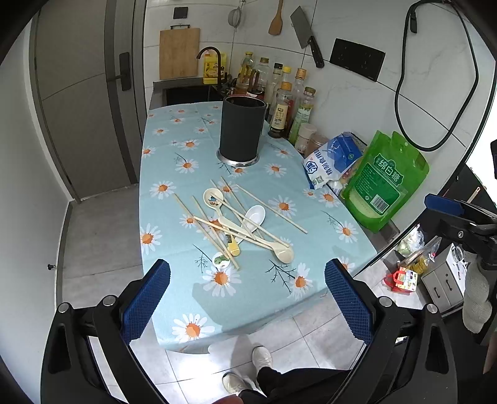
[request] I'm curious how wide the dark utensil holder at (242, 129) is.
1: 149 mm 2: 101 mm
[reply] 2
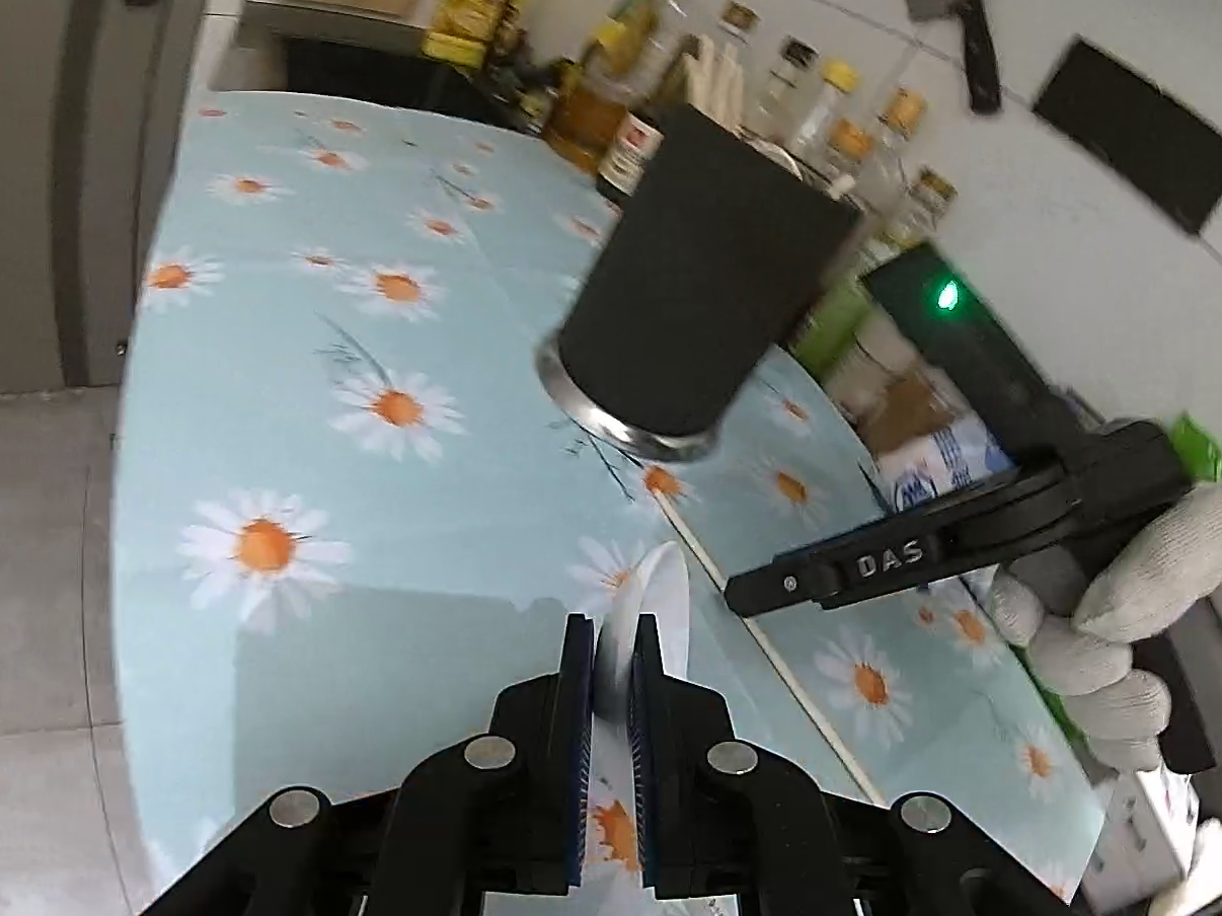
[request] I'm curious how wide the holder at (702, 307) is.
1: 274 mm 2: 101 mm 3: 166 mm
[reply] 2
